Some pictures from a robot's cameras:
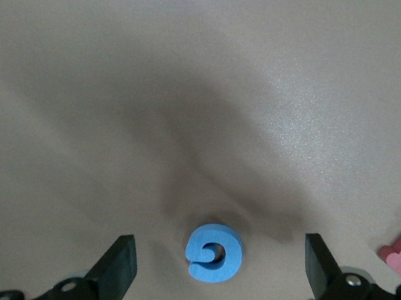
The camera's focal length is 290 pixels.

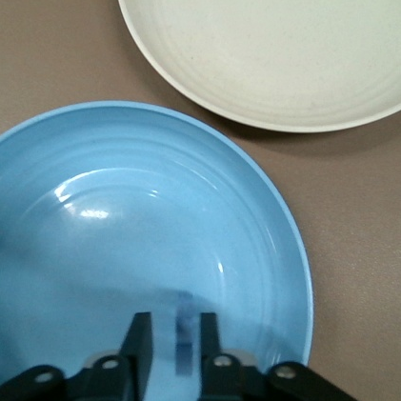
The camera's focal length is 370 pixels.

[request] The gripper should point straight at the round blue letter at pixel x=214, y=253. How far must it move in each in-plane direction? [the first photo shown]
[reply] Approximately 0.3 centimetres to the left and 0.5 centimetres down.
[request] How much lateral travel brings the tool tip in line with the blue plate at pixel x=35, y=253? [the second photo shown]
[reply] For the blue plate at pixel x=35, y=253: 7.9 centimetres to the left.
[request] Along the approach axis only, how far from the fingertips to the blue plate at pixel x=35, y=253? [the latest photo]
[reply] Approximately 4.2 centimetres.
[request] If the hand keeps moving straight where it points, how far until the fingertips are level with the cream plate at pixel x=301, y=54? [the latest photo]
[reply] Estimated 6.1 centimetres.
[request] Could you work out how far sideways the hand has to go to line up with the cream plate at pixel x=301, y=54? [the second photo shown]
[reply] Estimate: 7.0 centimetres to the right.
